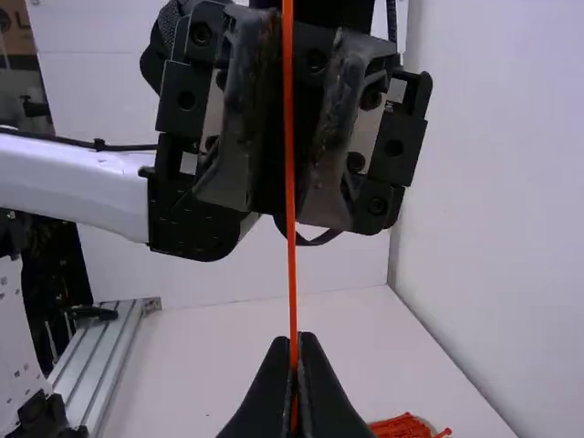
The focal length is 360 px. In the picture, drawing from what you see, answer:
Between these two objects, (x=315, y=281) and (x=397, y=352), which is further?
(x=315, y=281)

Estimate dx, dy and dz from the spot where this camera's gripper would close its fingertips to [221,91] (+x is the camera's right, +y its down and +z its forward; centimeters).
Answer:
(-2.5, -7.9, 2.4)

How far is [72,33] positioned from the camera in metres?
0.684

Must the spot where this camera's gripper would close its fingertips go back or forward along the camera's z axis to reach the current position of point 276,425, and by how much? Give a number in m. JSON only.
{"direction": "back", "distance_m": 0.040}

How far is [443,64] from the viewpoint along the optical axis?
0.727m

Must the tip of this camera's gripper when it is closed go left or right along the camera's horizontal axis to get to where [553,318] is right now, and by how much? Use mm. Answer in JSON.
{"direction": "right", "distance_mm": 384}

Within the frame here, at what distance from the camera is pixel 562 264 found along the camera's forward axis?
50.3 cm

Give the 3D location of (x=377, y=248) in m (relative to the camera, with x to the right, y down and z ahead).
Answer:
(0.231, 0.070, 0.985)

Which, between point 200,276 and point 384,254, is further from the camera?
point 384,254

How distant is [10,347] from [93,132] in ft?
1.714

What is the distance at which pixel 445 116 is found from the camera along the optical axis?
2.404ft

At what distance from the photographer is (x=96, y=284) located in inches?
34.08

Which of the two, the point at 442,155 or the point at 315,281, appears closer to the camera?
the point at 442,155

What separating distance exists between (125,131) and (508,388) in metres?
0.888

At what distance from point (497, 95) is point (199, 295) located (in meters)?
0.783

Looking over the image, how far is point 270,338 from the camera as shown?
0.810m

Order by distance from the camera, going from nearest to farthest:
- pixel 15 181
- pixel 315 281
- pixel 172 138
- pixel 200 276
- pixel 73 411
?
1. pixel 172 138
2. pixel 15 181
3. pixel 73 411
4. pixel 200 276
5. pixel 315 281

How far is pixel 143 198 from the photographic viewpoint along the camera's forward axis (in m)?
0.229

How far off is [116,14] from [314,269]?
2.363ft

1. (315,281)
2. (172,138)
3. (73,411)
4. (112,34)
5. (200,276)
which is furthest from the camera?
(315,281)

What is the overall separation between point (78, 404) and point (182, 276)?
0.363 m

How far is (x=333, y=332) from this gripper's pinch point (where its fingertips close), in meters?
0.767

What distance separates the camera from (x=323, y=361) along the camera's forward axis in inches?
2.95

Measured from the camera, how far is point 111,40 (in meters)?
0.700

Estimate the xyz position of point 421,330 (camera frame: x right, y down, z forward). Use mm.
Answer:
(297, 250, 828)

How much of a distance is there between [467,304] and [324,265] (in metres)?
0.372

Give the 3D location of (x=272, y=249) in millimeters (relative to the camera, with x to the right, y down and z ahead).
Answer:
(-53, 68, 923)
